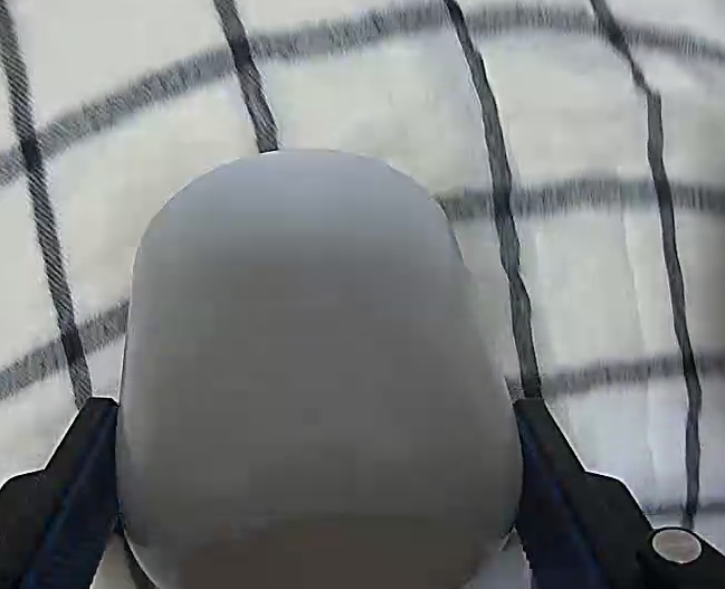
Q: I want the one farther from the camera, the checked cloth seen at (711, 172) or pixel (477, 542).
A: the checked cloth seen at (711, 172)
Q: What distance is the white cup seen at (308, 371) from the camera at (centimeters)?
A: 9.5 centimeters
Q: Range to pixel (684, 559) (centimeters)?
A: 7.2 centimeters
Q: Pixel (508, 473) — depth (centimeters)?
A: 9.8 centimeters
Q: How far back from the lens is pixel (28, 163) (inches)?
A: 6.4 inches
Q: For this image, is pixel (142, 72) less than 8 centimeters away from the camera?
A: nope
